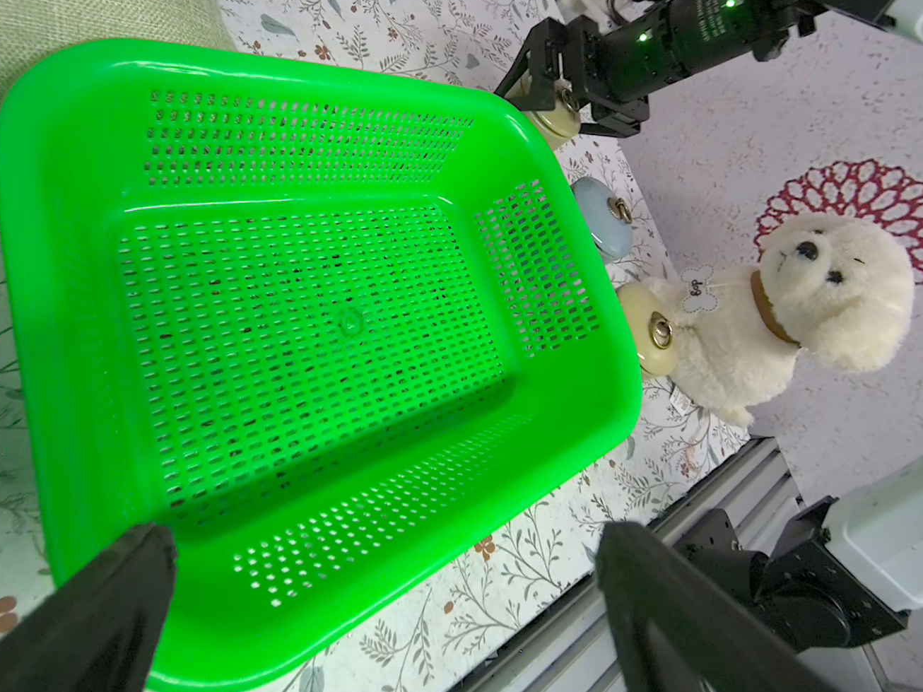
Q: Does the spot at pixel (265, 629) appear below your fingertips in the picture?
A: yes
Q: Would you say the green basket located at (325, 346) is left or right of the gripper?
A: left
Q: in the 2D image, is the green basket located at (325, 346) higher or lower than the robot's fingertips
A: higher
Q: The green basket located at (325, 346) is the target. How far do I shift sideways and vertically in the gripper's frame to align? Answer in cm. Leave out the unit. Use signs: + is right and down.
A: [-5.4, 9.8]
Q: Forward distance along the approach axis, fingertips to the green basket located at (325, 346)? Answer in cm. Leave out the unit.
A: 20.9
